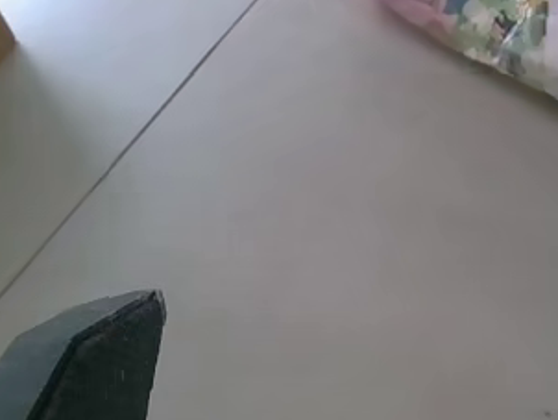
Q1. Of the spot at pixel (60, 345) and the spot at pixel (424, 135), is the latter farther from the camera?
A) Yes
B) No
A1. A) Yes

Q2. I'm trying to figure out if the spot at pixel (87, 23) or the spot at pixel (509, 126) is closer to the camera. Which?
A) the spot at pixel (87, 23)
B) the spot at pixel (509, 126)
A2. B) the spot at pixel (509, 126)

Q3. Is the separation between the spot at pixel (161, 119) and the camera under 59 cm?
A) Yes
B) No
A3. A) Yes

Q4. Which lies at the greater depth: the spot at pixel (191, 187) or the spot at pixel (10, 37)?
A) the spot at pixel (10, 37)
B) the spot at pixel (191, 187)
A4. A) the spot at pixel (10, 37)

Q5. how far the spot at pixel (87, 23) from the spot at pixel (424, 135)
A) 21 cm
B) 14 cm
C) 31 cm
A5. A) 21 cm

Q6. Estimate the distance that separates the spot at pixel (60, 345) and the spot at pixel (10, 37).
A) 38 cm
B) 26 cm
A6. A) 38 cm

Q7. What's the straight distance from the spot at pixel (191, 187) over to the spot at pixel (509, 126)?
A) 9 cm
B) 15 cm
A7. B) 15 cm

